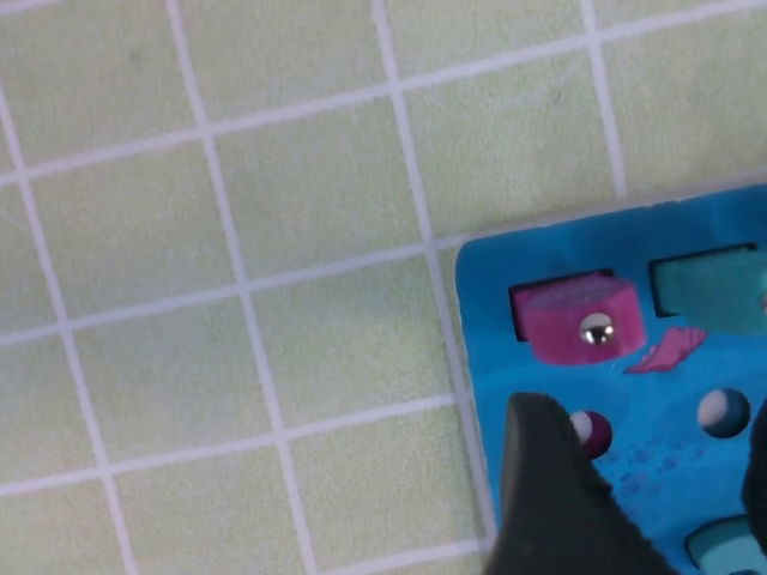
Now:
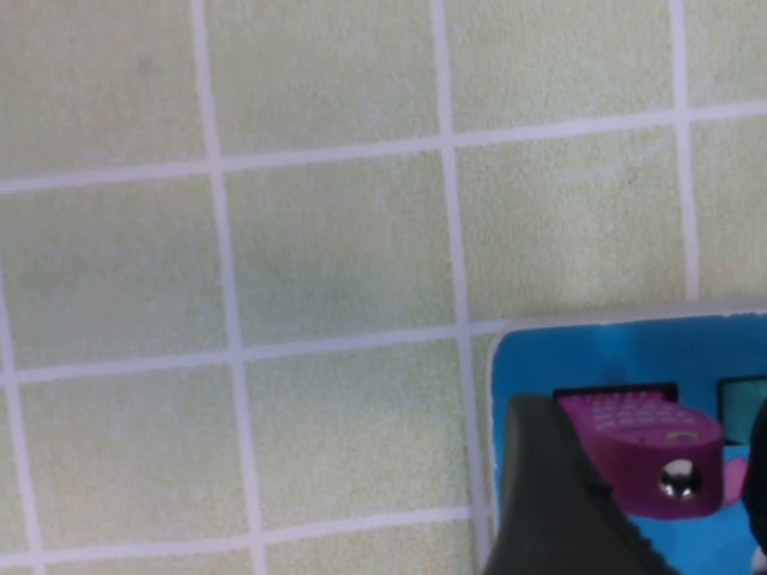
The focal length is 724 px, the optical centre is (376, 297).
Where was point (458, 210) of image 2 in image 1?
[412, 144]
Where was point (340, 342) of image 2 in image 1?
[327, 267]
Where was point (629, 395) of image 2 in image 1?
[570, 281]
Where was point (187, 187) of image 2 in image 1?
[185, 153]
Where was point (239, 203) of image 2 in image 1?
[228, 161]
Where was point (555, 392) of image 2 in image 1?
[511, 288]
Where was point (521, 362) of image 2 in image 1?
[477, 266]
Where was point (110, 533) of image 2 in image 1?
[162, 444]
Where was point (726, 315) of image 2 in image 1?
[649, 206]
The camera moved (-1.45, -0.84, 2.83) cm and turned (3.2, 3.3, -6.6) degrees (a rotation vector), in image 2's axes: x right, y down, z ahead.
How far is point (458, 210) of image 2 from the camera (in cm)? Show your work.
Match in image 1: (412, 144)
Lens distortion: small
Without the rotation = (412, 144) rotated by (-3.2, -3.3, 6.6) degrees = (385, 189)
Shift in x = 385 - 458 = -73 px
Pixels from centre = 385 - 376 = 9 px
Depth = (focal length * move right - pixels from centre * move ahead) / shift = (724 * (-1.45) - 9 * 2.83) / (-73) = (-1049.8 - 25.47) / (-73) = -1075.27 / (-73) = 14.7 cm
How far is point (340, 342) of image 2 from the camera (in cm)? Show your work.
Match in image 1: (327, 267)
Lens distortion: small
Without the rotation = (327, 267) rotated by (-3.2, -3.3, 6.6) degrees = (287, 299)
Shift in x = 287 - 340 = -53 px
Pixels from centre = 287 - 376 = -89 px
Depth = (focal length * move right - pixels from centre * move ahead) / shift = (724 * (-1.45) - (-89) * 2.83) / (-53) = (-1049.8 - (-251.87)) / (-53) = -797.93 / (-53) = 15.1 cm
